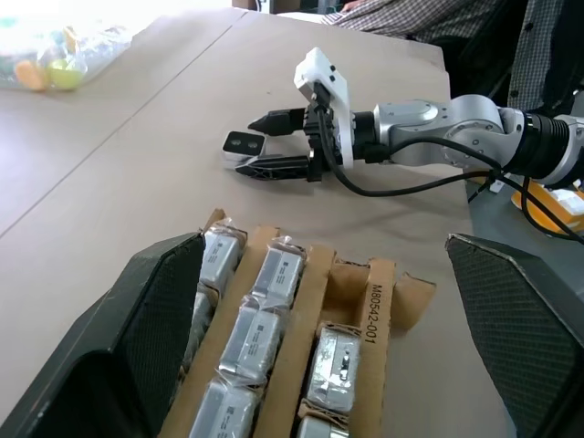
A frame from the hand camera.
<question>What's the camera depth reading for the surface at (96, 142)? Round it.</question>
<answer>14 inches</answer>
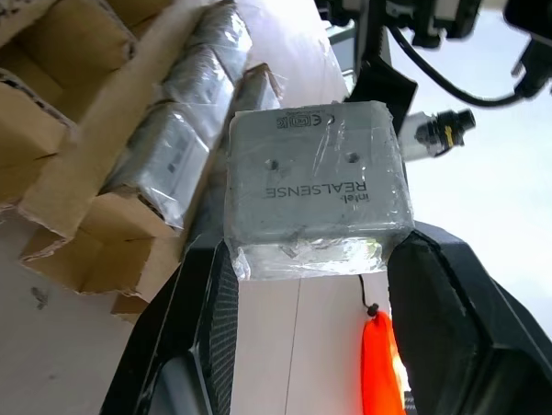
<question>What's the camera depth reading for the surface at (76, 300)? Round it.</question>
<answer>6 inches</answer>
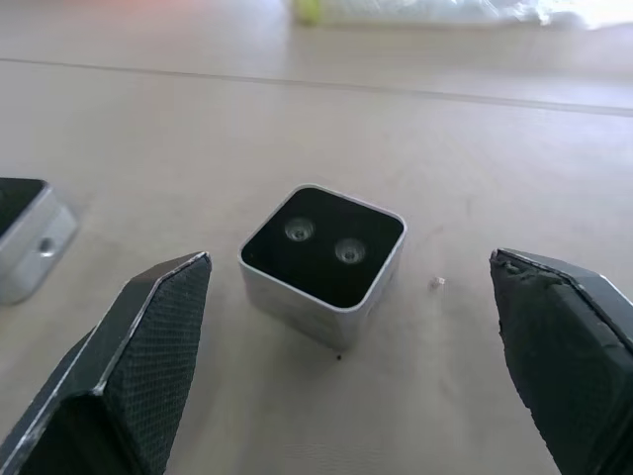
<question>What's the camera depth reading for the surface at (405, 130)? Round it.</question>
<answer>7 inches</answer>
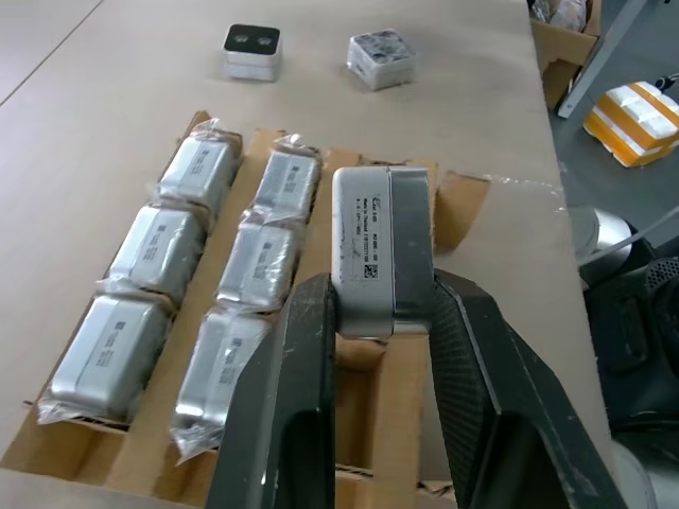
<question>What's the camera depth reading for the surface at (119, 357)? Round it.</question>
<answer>6 inches</answer>
